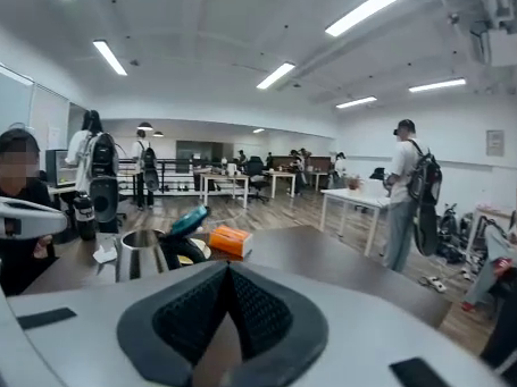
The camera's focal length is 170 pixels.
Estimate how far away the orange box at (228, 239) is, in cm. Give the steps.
Real size ≈ 14.9 cm
Endpoints: (210, 234), (251, 247)
Apparent size = sqrt((251 - 210)^2 + (247 - 234)^2) = 43 px
Distance = focal length * real size / apparent size = 170 * 14.9 / 43 = 58.9 cm
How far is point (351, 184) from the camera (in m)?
1.90
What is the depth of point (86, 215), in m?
0.51
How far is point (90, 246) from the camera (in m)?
0.48
